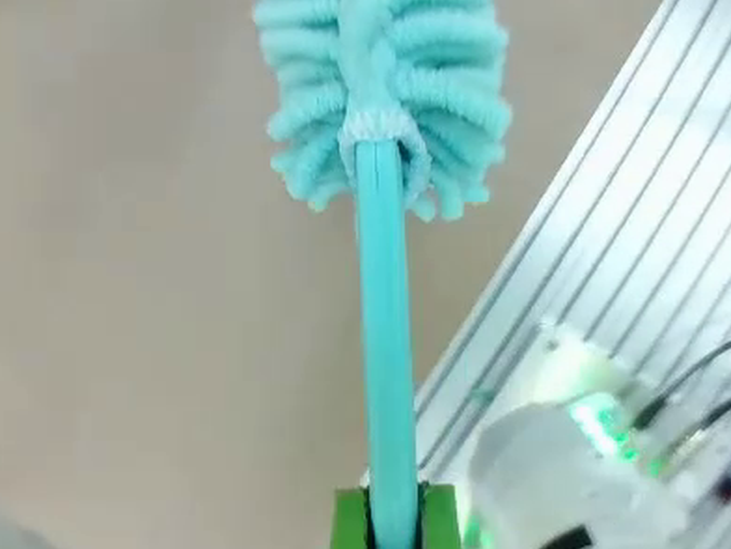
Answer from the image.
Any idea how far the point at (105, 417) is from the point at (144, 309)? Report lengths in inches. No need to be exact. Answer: Roughly 3 inches
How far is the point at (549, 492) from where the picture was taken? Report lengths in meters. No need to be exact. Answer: Roughly 0.47 meters
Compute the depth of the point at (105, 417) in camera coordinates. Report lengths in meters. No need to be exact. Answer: Roughly 0.44 meters
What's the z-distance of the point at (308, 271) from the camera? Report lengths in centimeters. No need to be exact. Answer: Roughly 42 centimeters
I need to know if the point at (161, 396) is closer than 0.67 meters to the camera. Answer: Yes
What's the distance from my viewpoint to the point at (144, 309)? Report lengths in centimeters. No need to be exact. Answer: Roughly 42 centimeters
